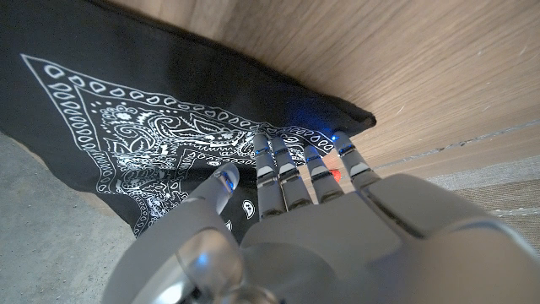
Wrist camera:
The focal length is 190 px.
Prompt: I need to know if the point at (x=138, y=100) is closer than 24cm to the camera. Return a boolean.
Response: True

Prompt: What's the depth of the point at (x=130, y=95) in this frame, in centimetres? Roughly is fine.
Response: The depth is 11cm.

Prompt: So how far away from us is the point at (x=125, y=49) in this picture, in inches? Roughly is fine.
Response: The camera is 4in from the point at (x=125, y=49).

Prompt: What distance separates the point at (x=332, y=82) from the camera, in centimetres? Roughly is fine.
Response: 11cm from the camera.

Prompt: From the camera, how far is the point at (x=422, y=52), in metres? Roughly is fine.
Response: 0.10m or so.

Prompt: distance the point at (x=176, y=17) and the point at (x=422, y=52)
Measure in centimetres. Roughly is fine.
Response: It's about 12cm.

